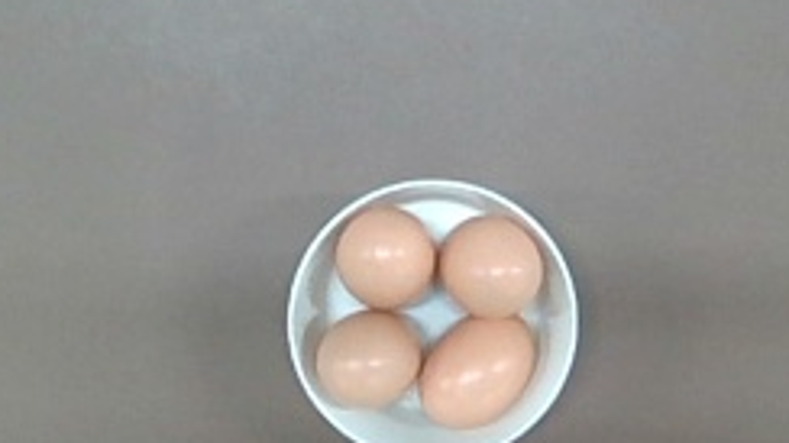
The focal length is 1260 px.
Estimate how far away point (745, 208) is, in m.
0.55
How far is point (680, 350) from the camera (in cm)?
56.2
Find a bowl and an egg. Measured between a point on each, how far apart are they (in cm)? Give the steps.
Bowl: pixel (396, 431), depth ~ 52.5 cm
Egg: pixel (480, 367), depth ~ 50.3 cm
Offset across the image ~ 4.5 cm
Depth offset = 52.5 - 50.3 = 2.2 cm
Total distance = sqrt(offset across the image**2 + depth offset**2) = sqrt(4.5**2 + 2.2**2) = 5.0 cm
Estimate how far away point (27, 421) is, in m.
0.57
